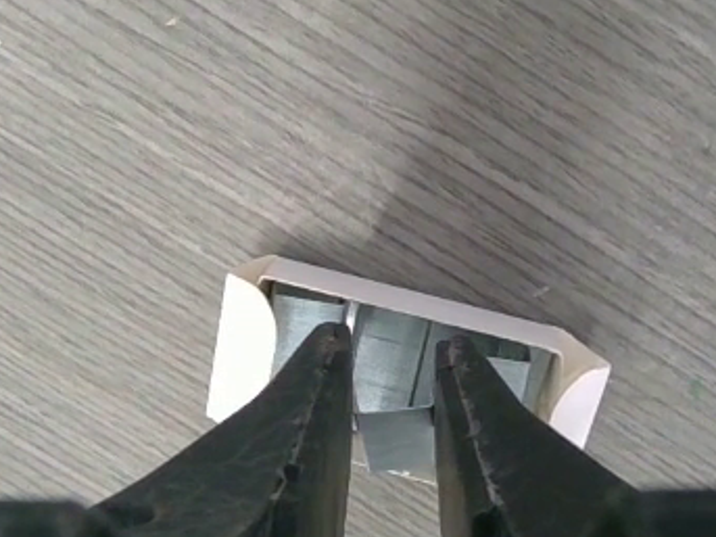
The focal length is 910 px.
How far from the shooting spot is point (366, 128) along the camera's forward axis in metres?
0.157

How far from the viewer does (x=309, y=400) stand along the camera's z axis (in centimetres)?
11.1

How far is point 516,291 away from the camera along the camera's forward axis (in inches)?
6.43

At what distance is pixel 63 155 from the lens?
0.168 m

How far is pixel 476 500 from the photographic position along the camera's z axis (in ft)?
0.263

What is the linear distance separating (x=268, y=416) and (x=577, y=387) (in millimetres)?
69

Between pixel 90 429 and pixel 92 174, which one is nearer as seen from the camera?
pixel 92 174

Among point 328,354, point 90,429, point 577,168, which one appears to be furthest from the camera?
point 90,429

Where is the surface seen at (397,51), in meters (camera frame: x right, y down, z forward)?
(0.007, -0.037, 0.151)

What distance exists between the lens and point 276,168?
162 millimetres

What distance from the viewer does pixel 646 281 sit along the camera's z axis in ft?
0.520

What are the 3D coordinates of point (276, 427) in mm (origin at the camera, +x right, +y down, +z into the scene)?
(-9, 17, 101)

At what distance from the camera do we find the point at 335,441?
11.8cm

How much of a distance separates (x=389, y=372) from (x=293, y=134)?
0.045 m

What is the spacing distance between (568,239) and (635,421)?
0.039 meters

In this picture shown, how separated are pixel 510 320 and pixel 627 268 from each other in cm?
2.3

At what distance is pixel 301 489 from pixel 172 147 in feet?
0.307

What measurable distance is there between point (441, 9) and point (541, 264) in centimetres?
4.8

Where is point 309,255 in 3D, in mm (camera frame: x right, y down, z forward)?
(-8, -2, 168)

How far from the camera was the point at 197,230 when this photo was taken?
169mm

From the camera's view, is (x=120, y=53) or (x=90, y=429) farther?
(x=90, y=429)

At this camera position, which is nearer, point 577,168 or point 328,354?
point 328,354

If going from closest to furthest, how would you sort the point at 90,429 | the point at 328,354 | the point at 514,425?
1. the point at 514,425
2. the point at 328,354
3. the point at 90,429
